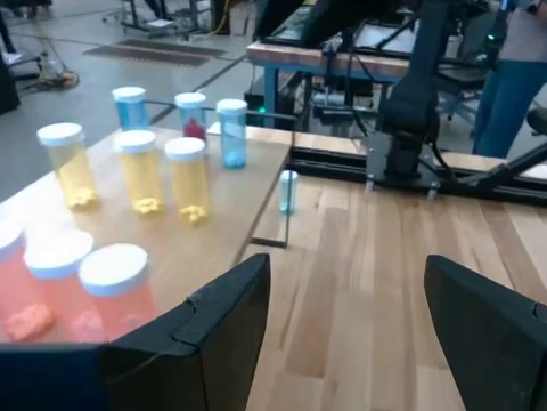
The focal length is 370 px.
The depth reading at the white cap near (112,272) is 155 mm.
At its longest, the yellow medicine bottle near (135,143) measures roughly 64 mm.
